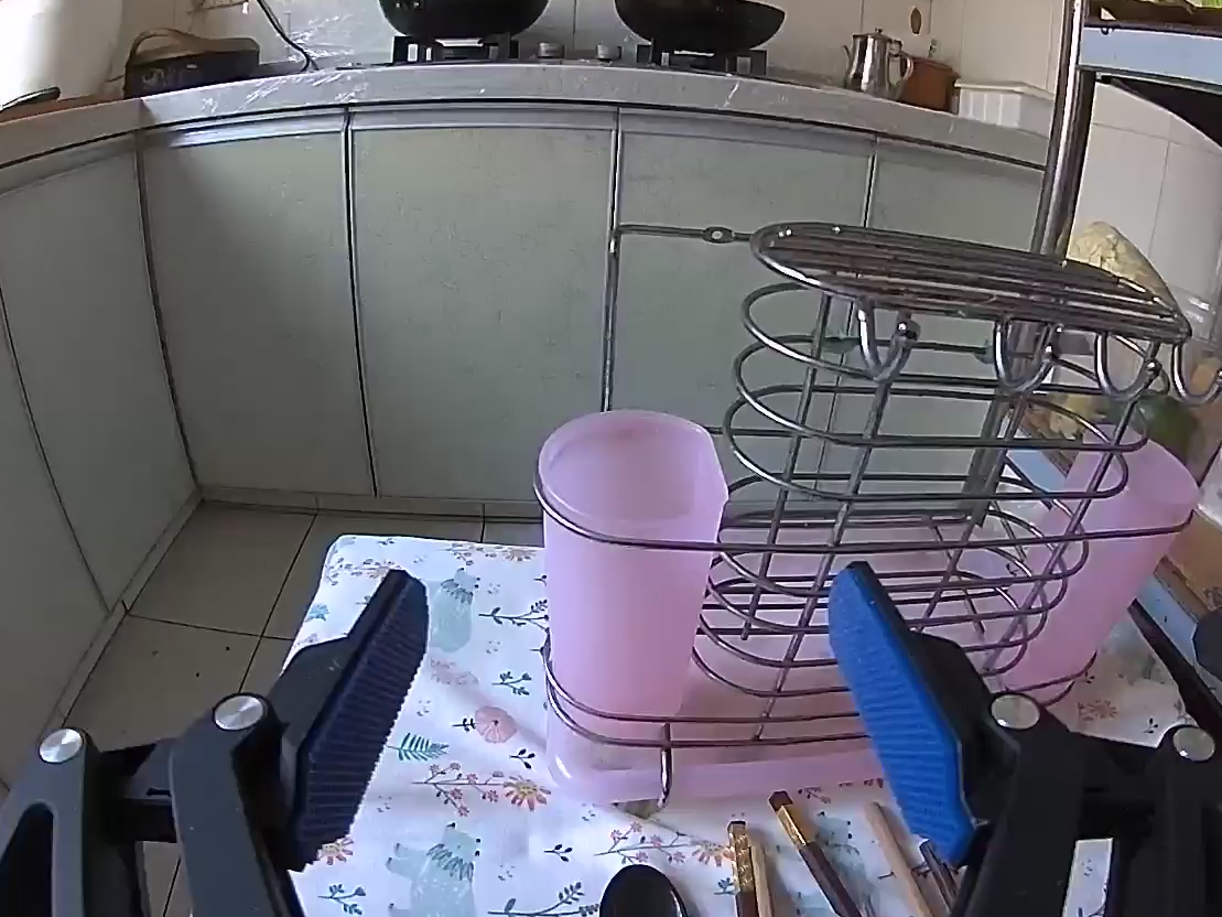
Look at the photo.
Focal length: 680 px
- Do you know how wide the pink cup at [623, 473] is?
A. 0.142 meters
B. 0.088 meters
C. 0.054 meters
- C
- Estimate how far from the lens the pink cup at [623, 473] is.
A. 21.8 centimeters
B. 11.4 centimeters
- A
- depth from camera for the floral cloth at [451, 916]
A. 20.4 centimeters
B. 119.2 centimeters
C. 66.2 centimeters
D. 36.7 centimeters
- A
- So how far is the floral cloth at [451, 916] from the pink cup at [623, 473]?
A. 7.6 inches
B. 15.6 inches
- A
